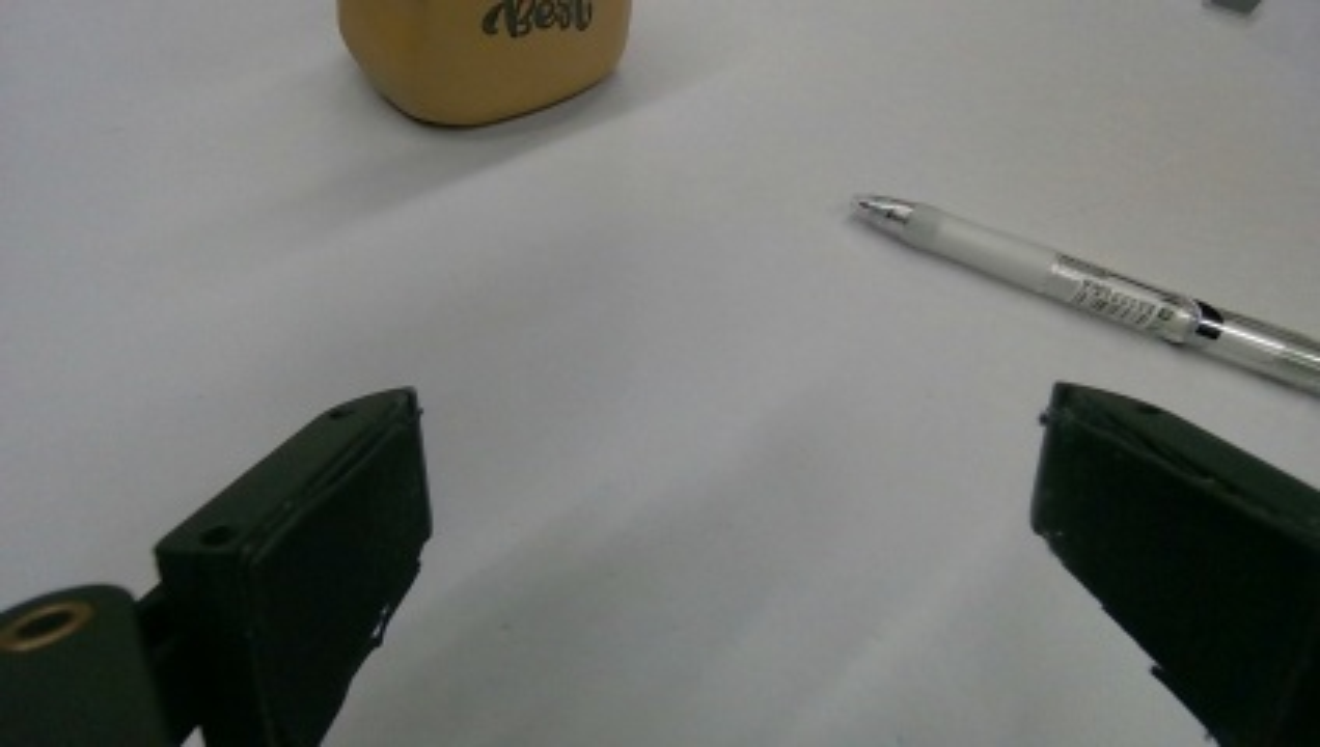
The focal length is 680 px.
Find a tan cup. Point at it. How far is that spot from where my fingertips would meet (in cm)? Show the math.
Where the fingertips would meet: pixel (718, 418), depth ~ 11.4 cm
Tan cup: pixel (468, 60), depth ~ 17.7 cm
Ahead = object depth - fingertip depth = 17.7 - 11.4 = 6.3 cm
Right of the fingertips ~ -6.0 cm
Down from the fingertips ~ -9.0 cm
Total distance = sqrt(ahead**2 + right**2 + down**2) = sqrt(6.3**2 + (-6.0)**2 + (-9.0)**2) = 12.5 cm
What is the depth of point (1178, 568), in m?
0.070
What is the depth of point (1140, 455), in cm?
7.4
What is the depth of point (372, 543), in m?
0.077
